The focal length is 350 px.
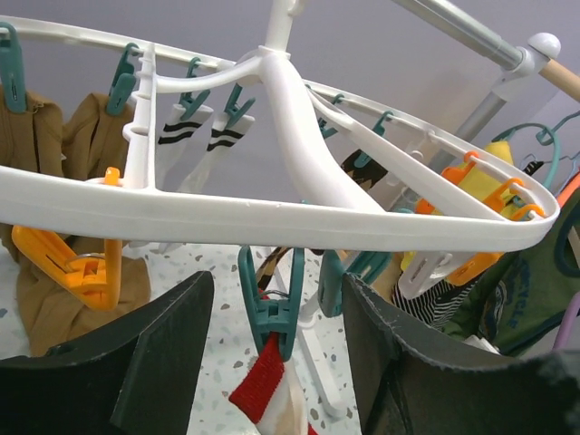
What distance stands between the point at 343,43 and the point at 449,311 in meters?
0.515

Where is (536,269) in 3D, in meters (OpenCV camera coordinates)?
(0.479, 0.098, 0.697)

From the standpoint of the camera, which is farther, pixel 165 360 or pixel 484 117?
pixel 484 117

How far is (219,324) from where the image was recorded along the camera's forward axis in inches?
24.35

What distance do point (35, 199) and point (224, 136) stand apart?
0.322 meters

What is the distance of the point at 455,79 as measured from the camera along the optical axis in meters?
0.698

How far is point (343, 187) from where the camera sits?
0.156 meters

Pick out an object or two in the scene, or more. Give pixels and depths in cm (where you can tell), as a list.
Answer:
- teal clip (270, 317): 15.6 cm
- white oval hanger (271, 212)

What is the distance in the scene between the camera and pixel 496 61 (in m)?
0.330

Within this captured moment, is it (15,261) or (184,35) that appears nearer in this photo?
(184,35)

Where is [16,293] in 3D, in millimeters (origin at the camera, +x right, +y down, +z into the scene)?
(-399, 104, 499)

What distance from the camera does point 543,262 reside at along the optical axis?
0.687m

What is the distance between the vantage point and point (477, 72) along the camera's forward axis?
0.703 meters

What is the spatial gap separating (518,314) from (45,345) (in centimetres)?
78.6

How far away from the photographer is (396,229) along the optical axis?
0.146 m

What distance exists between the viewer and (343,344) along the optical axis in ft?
2.359

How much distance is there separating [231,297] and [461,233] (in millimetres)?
563

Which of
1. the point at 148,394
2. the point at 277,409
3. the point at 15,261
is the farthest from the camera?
the point at 15,261
